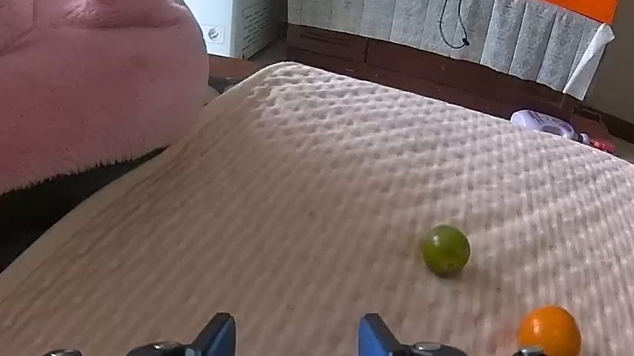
**Question:** For moving the small orange fruit near (550, 326) to the pink plush toy, state the direction in the image: up or down.
**Answer:** up

**Question:** vertically in the picture, does the pink quilted cover near (286, 214) go down or up to reach the pink plush toy?
**Answer:** up

**Question:** quick one: in the image, would the pink plush toy go down or up to get to the green lime?
**Answer:** down

**Question:** What horizontal direction, left or right, takes the green lime to the pink quilted cover near (286, 214) in this picture?
**Answer:** left

**Question:** To reach the pink quilted cover near (286, 214), does the small orange fruit near (550, 326) need to go left or right, judging by the image?
**Answer:** left

**Question:** Moving the pink plush toy horizontally to reach the pink quilted cover near (286, 214): right or left?
**Answer:** right

**Question:** Does the green lime span more than 7 cm in width?
**Answer:** no

